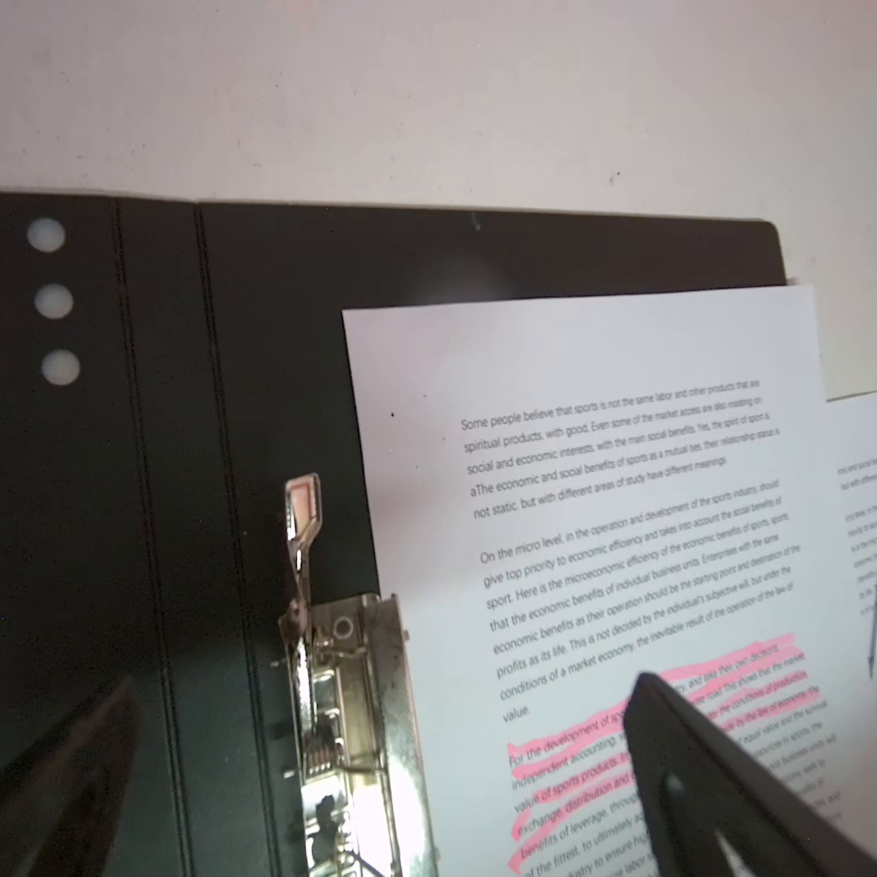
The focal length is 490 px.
- From the viewpoint of someone looking back toward the camera, is the files @ column 601, row 364 left of the metal clip @ column 344, row 684?
- Yes.
- Which way should the wrist shift in the image, right or left, to go from hovering above the metal clip @ column 344, row 684 to hovering above the files @ column 601, row 364?
- Right.
